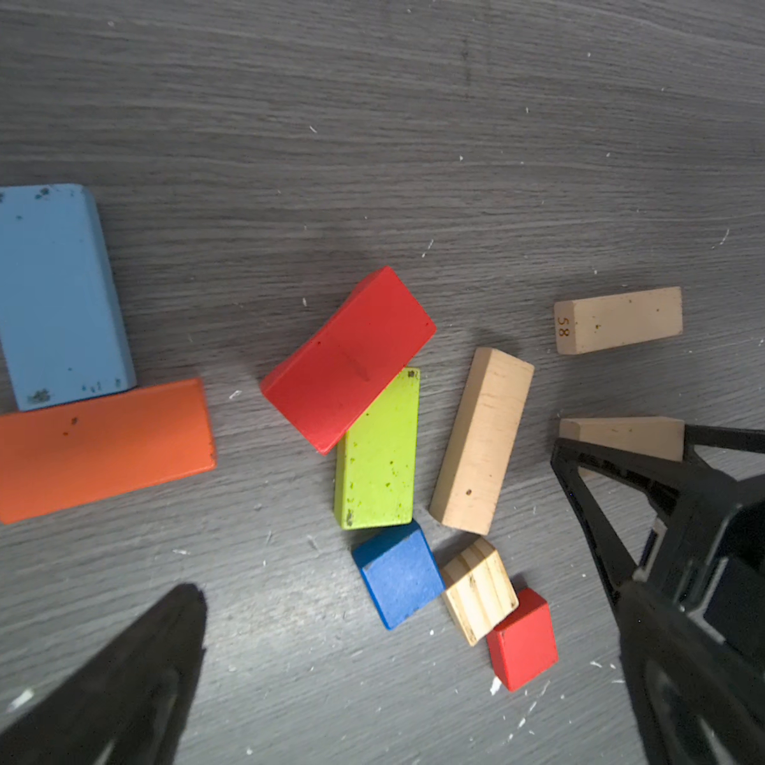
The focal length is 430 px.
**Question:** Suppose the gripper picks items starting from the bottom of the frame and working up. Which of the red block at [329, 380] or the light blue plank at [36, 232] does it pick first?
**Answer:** the red block

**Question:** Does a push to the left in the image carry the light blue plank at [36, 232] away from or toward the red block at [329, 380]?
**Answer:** away from

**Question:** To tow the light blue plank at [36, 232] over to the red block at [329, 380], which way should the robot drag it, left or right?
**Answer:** right

